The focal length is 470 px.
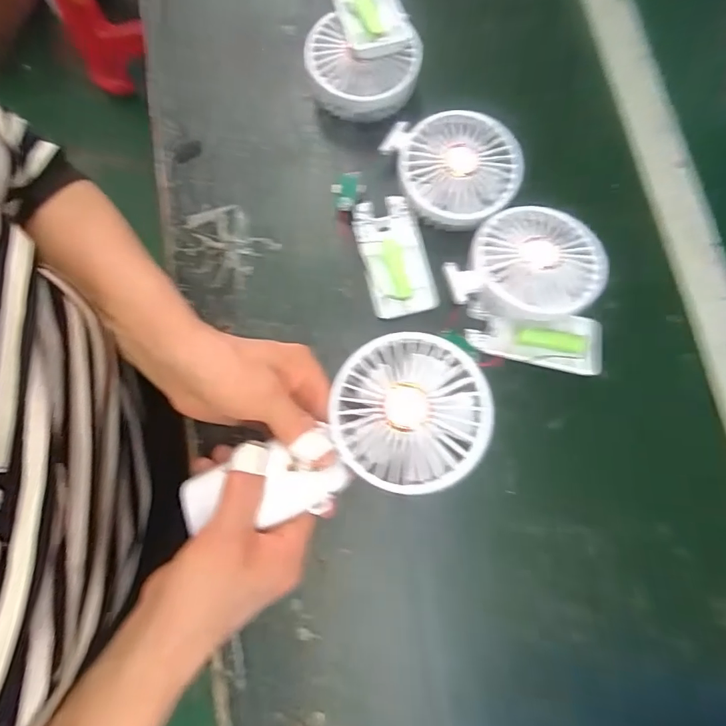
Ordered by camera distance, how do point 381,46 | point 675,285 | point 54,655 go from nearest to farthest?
point 54,655
point 381,46
point 675,285

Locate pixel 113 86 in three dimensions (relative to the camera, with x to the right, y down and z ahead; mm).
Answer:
(-651, -723, 1139)

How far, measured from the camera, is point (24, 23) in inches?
44.85

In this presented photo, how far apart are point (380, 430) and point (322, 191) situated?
0.209 m

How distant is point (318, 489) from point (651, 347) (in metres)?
0.278

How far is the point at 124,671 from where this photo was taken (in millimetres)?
243

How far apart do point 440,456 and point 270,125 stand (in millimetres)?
304

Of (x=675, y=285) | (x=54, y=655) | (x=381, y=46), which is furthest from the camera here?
(x=675, y=285)

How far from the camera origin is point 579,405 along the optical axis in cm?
36.1

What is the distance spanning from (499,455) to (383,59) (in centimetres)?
31.2

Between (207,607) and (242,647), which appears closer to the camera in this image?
(207,607)

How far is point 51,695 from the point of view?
0.237m

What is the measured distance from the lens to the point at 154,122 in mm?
379

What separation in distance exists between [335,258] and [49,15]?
136.8 cm

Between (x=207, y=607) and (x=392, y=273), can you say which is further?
(x=392, y=273)

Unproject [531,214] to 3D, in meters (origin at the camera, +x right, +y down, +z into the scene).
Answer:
(0.125, -0.113, 0.341)

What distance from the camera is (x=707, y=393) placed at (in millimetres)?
367

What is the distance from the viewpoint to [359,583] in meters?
0.345

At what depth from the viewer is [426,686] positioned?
0.339 metres

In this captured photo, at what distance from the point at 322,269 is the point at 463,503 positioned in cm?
20.4

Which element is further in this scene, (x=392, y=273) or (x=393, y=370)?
(x=392, y=273)

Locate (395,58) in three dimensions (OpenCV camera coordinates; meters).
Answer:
(0.025, -0.236, 0.336)

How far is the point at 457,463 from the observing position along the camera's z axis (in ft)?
0.821
